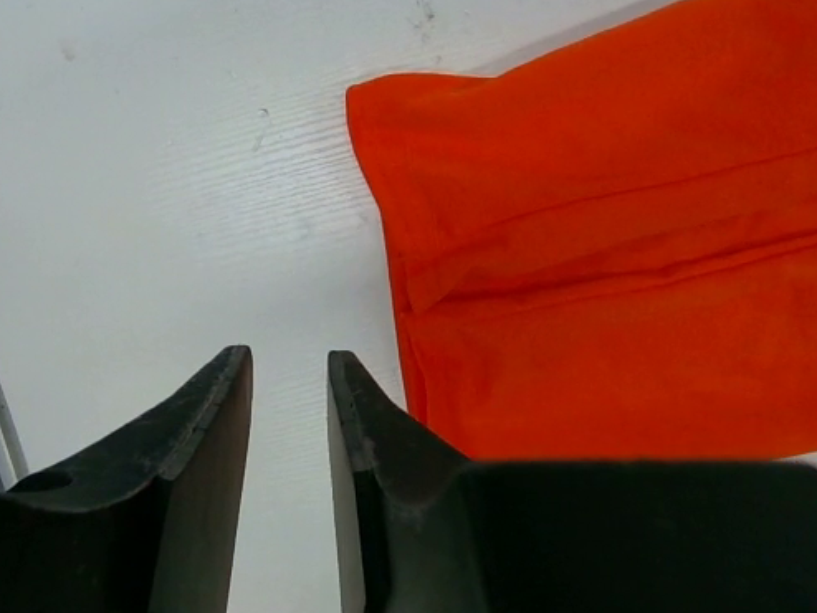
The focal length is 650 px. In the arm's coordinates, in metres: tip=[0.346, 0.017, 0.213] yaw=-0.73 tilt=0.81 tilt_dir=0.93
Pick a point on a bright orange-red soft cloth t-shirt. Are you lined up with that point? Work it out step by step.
Bright orange-red soft cloth t-shirt: at (614, 217)
Going straight down, the gripper lands at: (338, 290)
Offset right in the picture ≈ 0.132 m
Offset up in the picture ≈ 0.039 m
Picture right, in the arm's axes = (cos(yaw), sin(yaw)) = (cos(-0.73), sin(-0.73)) = (0.745, -0.667)
Picture up, in the arm's axes = (-sin(yaw), cos(yaw)) = (0.667, 0.745)
Move = offset right × picture right + offset up × picture up = 0.132 × (0.745, -0.667) + 0.039 × (0.667, 0.745) = (0.124, -0.059) m
New position = tip + move = (0.346, 0.017) + (0.124, -0.059) = (0.470, -0.042) m
Length of the move = √(0.124² + (-0.059)²) = 0.137 m
Lined up (within 0.02 m)? 0.137 ≥ 0.02, so no
